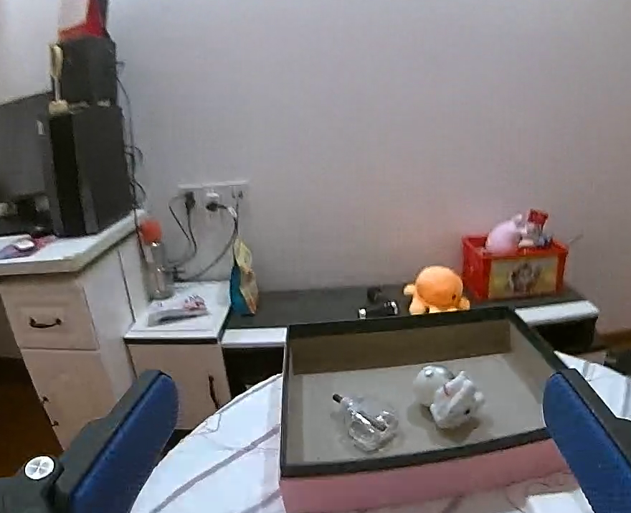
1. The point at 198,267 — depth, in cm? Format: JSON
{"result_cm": 151.9}
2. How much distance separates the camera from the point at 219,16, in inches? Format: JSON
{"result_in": 50.2}
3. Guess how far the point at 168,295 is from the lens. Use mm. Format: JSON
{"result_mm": 1427}
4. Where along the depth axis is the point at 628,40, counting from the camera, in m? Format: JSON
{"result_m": 1.253}
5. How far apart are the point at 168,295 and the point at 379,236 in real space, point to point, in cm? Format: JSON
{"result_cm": 74.4}
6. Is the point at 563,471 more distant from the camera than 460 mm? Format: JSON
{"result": false}
